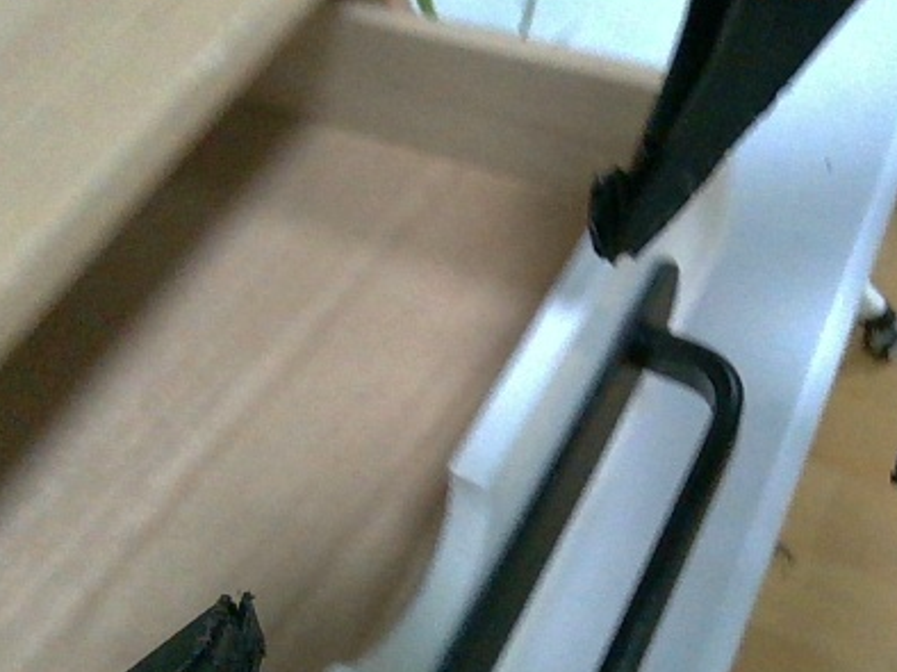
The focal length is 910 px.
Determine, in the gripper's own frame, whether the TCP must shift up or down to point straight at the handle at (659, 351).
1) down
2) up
1)
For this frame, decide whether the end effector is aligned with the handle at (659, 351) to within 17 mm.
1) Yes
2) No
2)
